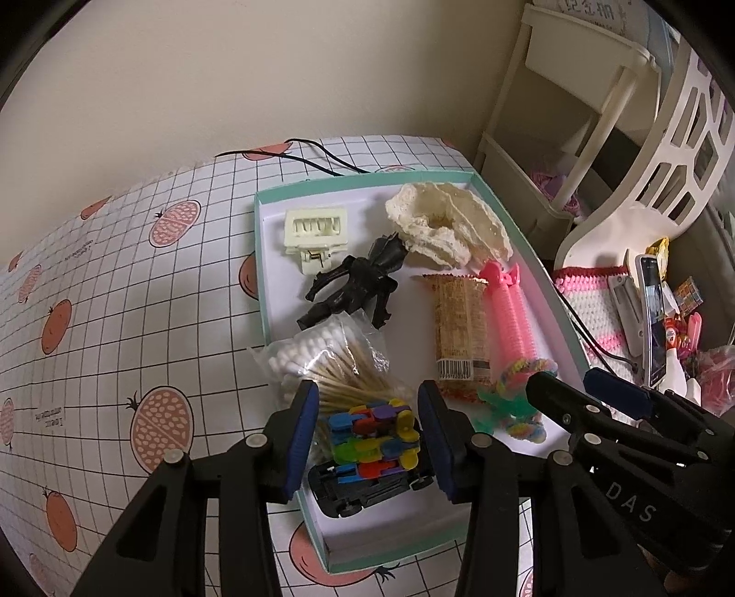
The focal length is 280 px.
Query: Work out how far pixel (310, 332) is from pixel (192, 446). In cm, please. A rough figure will do. Digits only.
Result: 13
Query: Work out how far pixel (294, 441) is from pixel (245, 208). In cm, please. A rough figure will do. Digits only.
Result: 25
Query: Work out how far pixel (403, 406) is from pixel (311, 267). In cm, please. A rough figure will do. Digits only.
Result: 13
Query: Identify whichever of pixel (310, 332) and pixel (217, 298) lies farther from the camera.
Result: pixel (217, 298)
Query: Quick one: depth of pixel (403, 406) in cm? A rough figure will do. Digits only.
Result: 13
Query: Pixel (192, 446) — depth in cm? A rough figure will do. Digits only.
Result: 16
Query: which of pixel (245, 208) and pixel (311, 267) does the camera see from farther away
Result: pixel (245, 208)
Query: How far off is pixel (294, 441) from whoever took this picture in cm? A rough figure will do. Digits only.
Result: 8
